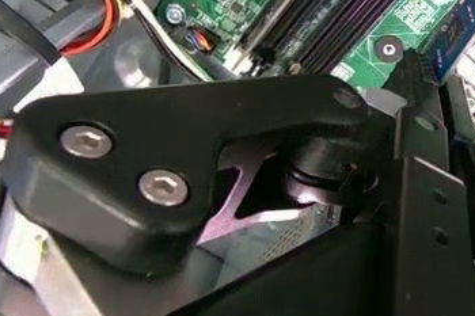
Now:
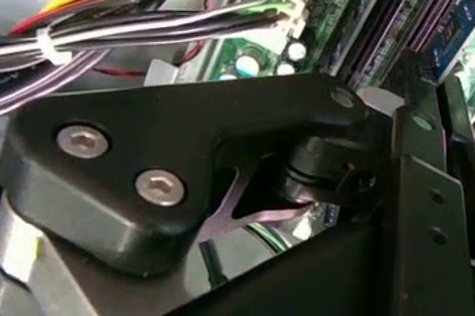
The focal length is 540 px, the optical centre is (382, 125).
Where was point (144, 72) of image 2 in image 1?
out of view
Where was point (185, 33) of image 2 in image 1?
out of view
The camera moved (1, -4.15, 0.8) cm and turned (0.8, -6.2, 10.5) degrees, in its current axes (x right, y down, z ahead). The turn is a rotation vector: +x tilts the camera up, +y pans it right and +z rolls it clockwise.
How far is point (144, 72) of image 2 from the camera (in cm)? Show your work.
In image 1: out of view, so can't triangulate
Depth by eye ≈ 20.9 cm
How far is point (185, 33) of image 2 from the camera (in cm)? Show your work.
In image 1: out of view, so can't triangulate
Depth by eye ≈ 13.6 cm
